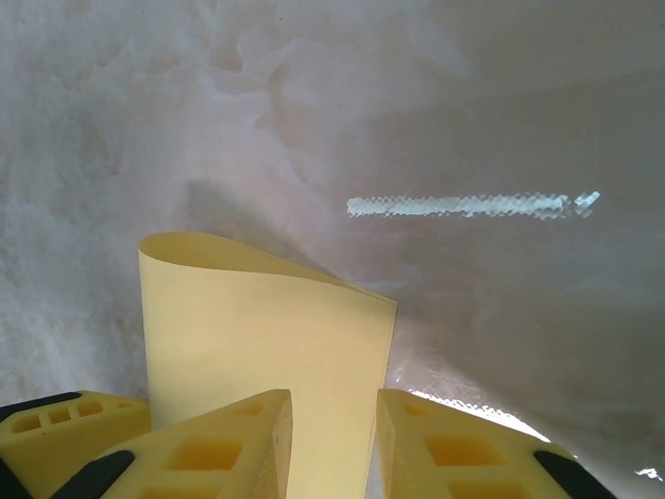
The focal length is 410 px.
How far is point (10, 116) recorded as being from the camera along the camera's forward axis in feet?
0.76

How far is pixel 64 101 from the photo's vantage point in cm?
19.0

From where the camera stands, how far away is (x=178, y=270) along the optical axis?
0.11 metres

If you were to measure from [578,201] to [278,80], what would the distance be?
0.08 meters

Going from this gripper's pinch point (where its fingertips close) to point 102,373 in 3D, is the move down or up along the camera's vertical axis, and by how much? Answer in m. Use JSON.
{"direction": "down", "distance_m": 0.032}

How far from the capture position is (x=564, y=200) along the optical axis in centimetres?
8.0

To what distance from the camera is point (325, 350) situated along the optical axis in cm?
10.9

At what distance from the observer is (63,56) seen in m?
0.18

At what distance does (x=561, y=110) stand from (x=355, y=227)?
2.09 inches

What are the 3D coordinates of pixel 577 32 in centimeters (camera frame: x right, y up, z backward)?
(4.4, 4.0, -7.3)

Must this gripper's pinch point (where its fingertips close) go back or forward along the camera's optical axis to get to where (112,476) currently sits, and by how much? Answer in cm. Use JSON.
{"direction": "back", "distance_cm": 3.6}

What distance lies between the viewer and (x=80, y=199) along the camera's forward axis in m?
0.20

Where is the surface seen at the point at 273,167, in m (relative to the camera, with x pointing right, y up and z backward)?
(-0.018, 0.026, -0.122)

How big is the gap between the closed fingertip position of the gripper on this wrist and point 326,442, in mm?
32

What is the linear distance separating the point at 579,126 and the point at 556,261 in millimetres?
26

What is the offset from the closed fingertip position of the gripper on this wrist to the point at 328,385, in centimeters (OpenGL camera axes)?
(-0.2, 0.0, -1.8)

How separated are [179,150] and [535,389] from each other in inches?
5.26

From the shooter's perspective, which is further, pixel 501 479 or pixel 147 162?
pixel 147 162

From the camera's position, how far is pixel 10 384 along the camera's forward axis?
34.2cm

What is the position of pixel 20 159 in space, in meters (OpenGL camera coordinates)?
(-0.182, 0.055, -0.235)

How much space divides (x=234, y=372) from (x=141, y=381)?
0.11m

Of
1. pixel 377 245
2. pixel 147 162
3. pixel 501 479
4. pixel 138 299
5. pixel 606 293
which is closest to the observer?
pixel 501 479

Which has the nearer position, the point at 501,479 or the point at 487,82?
the point at 501,479

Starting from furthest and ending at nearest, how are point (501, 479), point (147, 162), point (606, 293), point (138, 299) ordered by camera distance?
point (138, 299), point (147, 162), point (606, 293), point (501, 479)

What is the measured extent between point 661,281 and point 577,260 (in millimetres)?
14

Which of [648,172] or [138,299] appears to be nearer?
[648,172]

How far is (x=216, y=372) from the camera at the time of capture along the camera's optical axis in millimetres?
120
